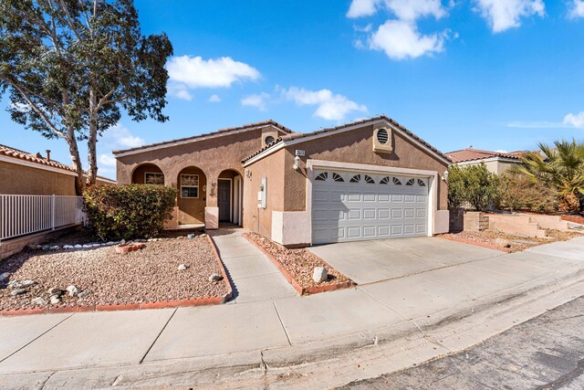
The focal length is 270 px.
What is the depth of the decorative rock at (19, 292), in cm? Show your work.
Edges: (10, 294), (26, 289)
Actual size ≈ 31.3 cm
Apparent size = sqrt((26 - 10)^2 + (294 - 289)^2) = 17 px
Depth = focal length * actual size / apparent size = 270 * 31.3 / 17 = 497.1 cm
